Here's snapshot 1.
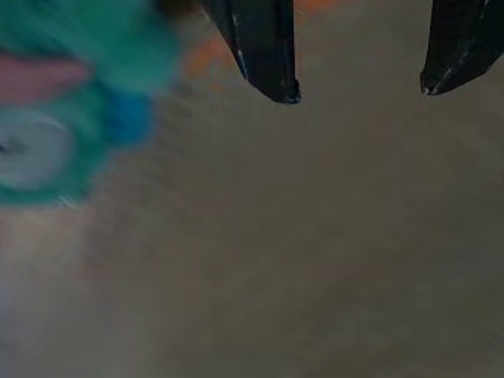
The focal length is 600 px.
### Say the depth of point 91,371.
Approximately 32.5 centimeters

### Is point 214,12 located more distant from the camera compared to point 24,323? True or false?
False

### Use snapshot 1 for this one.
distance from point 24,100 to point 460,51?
Approximately 9.6 centimeters

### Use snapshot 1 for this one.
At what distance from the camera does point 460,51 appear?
Approximately 8.7 centimeters

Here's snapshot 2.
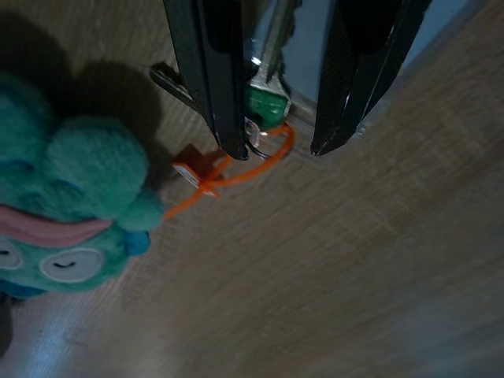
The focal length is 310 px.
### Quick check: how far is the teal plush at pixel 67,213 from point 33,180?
Approximately 1.6 centimeters

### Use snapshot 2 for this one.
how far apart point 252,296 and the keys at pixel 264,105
Approximately 15.1 centimeters

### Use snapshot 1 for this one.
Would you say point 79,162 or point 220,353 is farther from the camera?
Point 220,353

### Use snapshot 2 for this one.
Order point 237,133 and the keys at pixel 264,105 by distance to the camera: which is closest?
Point 237,133

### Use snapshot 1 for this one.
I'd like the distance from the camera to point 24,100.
Approximately 13.8 centimeters

